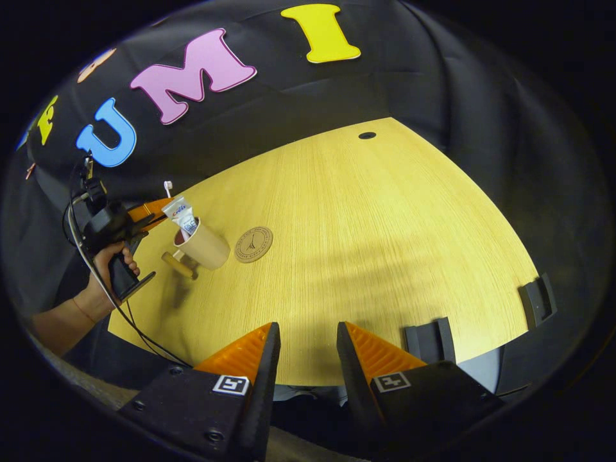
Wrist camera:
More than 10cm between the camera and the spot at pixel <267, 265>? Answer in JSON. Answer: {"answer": true}
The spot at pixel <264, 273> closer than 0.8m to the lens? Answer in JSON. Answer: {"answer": true}
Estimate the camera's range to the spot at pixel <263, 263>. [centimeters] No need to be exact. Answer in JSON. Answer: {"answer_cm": 35}
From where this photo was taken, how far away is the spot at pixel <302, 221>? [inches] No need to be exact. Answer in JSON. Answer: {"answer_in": 15}
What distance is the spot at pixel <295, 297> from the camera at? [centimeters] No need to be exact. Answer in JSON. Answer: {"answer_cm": 28}
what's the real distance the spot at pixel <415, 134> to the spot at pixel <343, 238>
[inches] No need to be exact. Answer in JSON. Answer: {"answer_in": 17}
